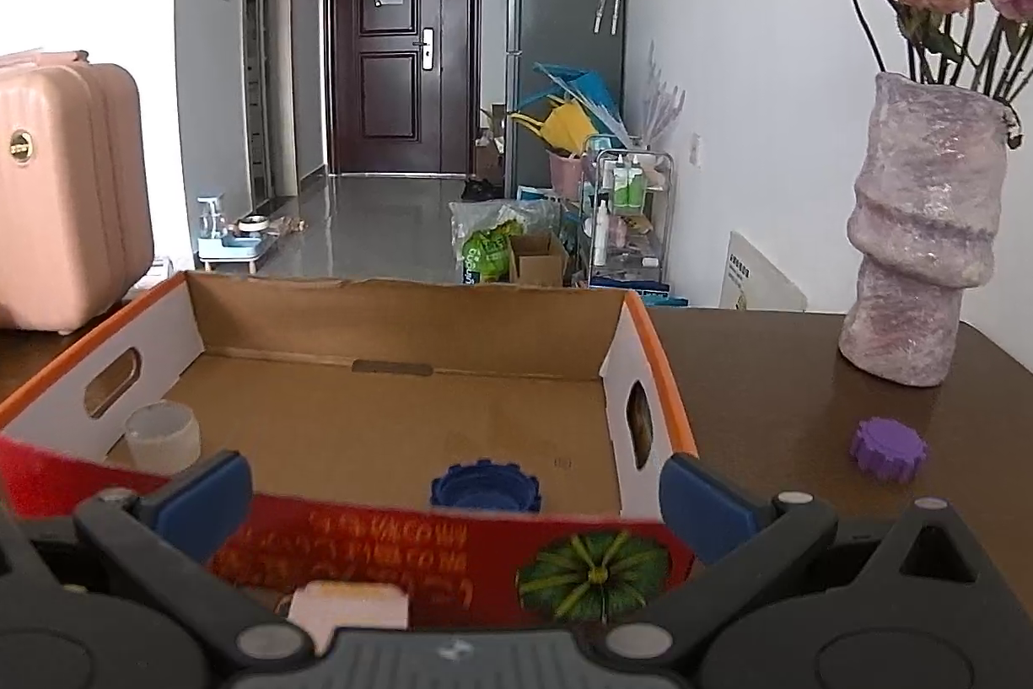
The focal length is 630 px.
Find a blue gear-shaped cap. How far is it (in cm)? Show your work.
Pixel: (486, 486)
Edges: (431, 482), (540, 489)
Apparent span = √((540 − 431)² + (489 − 482)²) = 109 px
Physical span ≈ 5.5 cm
Distance = focal length × physical span / apparent span = 630 × 5.5 / 109 = 31.8 cm
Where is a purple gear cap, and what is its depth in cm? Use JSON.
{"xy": [888, 448], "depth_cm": 32.2}
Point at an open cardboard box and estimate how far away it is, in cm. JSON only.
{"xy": [406, 300], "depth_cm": 43.4}
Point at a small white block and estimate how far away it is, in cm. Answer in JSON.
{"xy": [348, 608], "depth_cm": 20.7}
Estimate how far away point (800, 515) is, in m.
0.079
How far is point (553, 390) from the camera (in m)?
0.427
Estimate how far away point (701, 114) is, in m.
1.660
